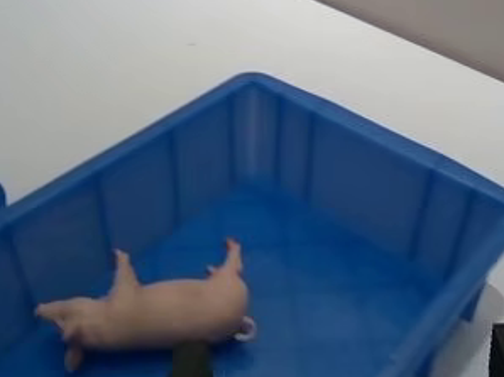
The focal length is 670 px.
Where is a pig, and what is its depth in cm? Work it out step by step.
Location: (163, 315)
Edges: (45, 319), (245, 284)
Size in the image = √((245 - 45)² + (319 - 284)²) = 203 px
Physical size ≈ 8.9 cm
Depth = focal length · physical size / size in the image = 670 · 8.9 / 203 = 29.4 cm
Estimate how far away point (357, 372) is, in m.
0.32
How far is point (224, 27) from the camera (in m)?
0.56
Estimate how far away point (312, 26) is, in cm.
57.9
